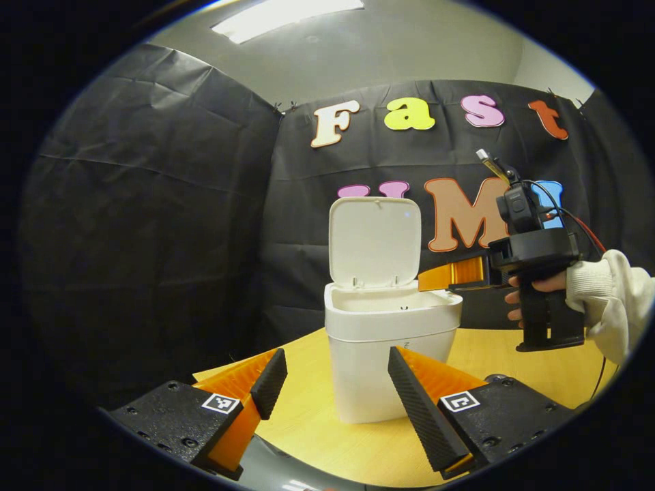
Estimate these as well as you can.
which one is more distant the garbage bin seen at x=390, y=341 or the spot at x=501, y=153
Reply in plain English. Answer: Between the garbage bin seen at x=390, y=341 and the spot at x=501, y=153, the object deeper in the scene is the spot at x=501, y=153.
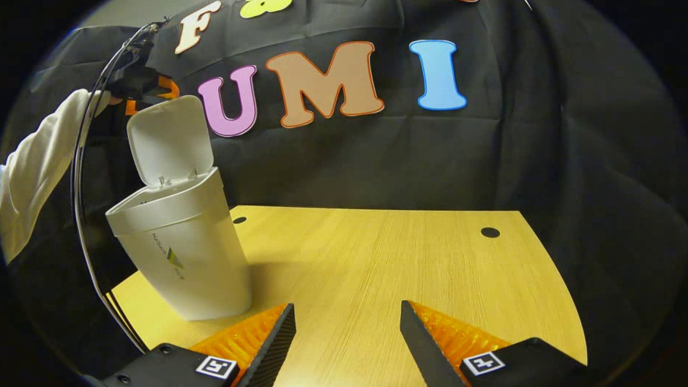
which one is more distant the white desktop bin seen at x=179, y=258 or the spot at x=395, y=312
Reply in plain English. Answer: Between the white desktop bin seen at x=179, y=258 and the spot at x=395, y=312, the object deeper in the scene is the spot at x=395, y=312.
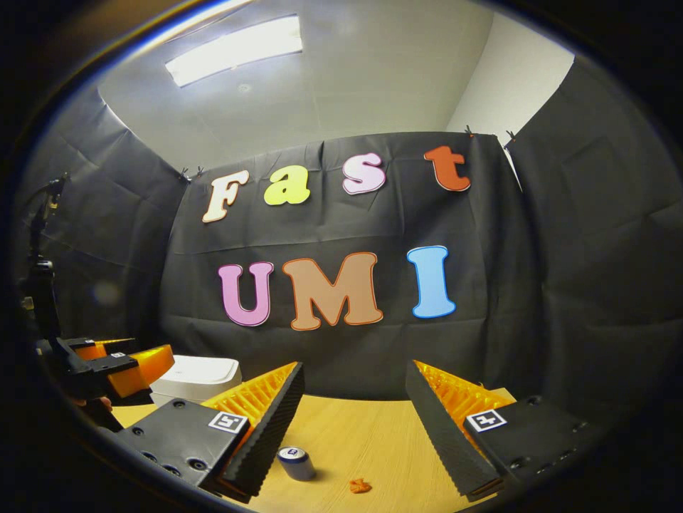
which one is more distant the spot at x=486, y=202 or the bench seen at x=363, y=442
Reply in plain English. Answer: Between the spot at x=486, y=202 and the bench seen at x=363, y=442, the object deeper in the scene is the spot at x=486, y=202.
